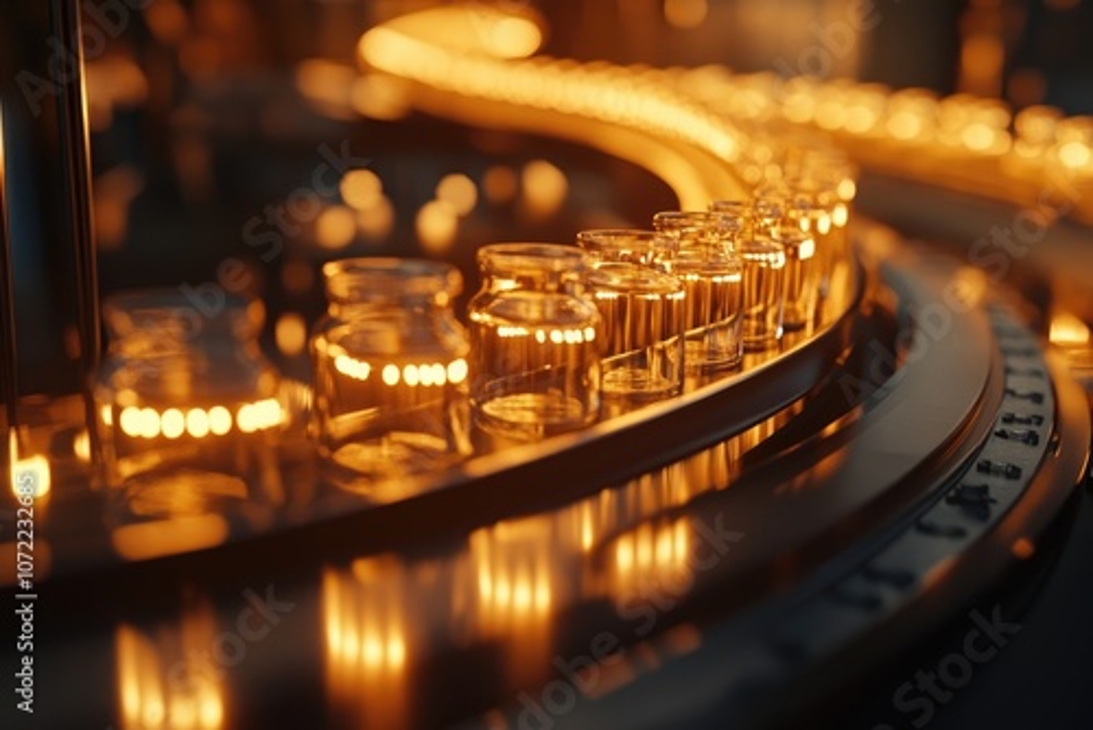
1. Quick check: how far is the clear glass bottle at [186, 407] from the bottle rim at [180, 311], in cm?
Just about 3.5 cm.
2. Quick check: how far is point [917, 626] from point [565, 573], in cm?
Just about 11.9 cm.
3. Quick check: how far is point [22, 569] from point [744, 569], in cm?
Just about 23.8 cm.
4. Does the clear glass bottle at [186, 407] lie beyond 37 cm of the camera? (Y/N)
Y
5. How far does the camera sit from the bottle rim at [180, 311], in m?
It's 0.785 m away.
